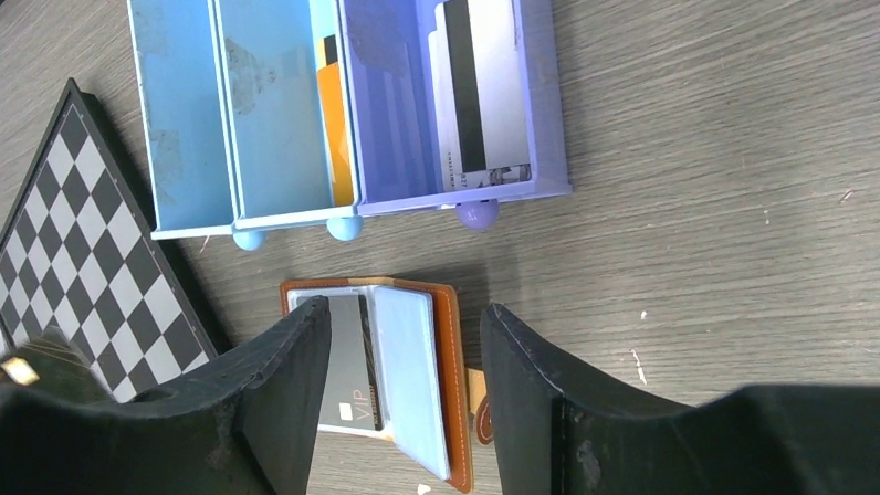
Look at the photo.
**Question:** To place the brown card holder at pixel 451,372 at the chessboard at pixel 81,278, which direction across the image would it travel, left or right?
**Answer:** left

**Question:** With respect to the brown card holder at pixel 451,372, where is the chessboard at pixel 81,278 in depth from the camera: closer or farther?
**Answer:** farther

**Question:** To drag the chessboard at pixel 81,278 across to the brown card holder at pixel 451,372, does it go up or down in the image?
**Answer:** down

